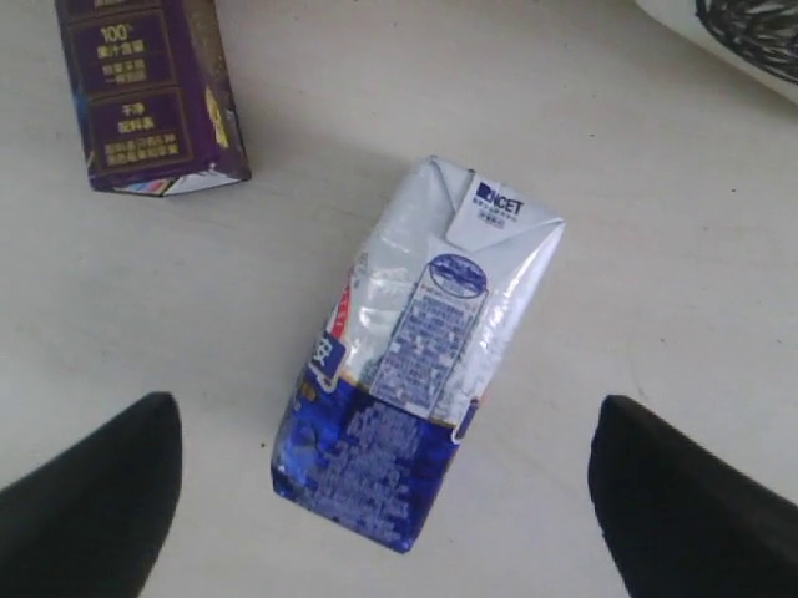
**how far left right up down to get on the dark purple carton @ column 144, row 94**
left 64 millimetres and up 60 millimetres

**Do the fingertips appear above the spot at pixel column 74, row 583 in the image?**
yes

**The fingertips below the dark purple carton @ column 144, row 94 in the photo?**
yes

